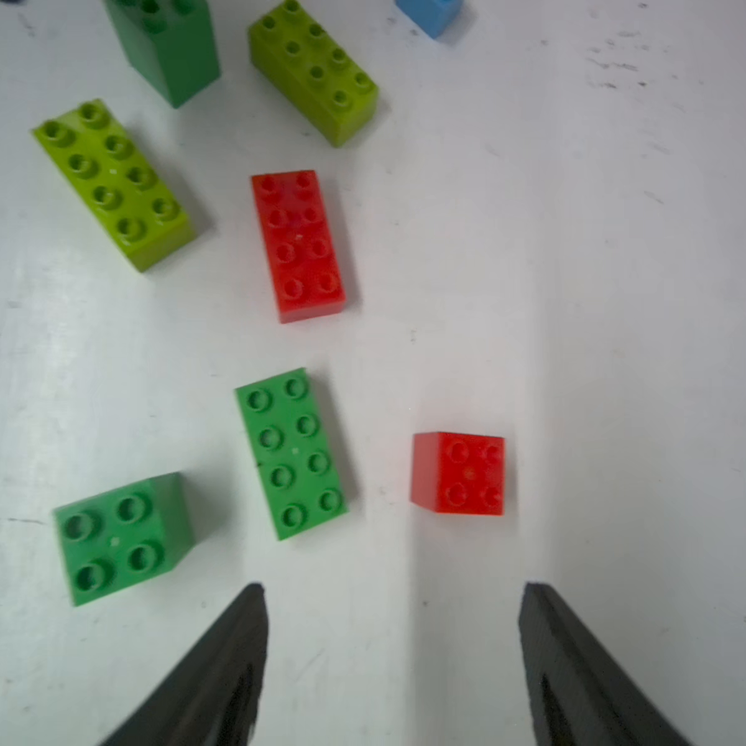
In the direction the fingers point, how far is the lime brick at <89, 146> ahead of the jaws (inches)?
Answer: 6 in forward.
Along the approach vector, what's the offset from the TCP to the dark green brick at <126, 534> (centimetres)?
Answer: That'd be 4 cm.
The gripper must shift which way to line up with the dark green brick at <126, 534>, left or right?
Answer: Left for the dark green brick at <126, 534>.
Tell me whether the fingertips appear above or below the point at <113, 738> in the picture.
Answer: In the picture, the fingertips are above the point at <113, 738>.
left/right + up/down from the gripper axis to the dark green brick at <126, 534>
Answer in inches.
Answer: Shift 4 in to the left and 1 in down.
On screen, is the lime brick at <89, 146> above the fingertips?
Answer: Yes.
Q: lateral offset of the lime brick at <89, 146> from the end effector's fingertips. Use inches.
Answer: I'd say 5 in to the left.
